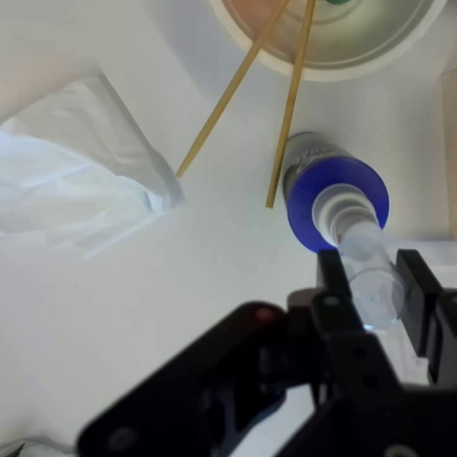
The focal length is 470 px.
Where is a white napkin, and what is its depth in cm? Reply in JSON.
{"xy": [77, 179], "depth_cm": 33.9}
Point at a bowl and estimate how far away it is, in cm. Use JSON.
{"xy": [367, 30], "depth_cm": 32.0}
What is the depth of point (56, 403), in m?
0.411
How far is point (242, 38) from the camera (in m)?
0.282
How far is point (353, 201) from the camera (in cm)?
22.3
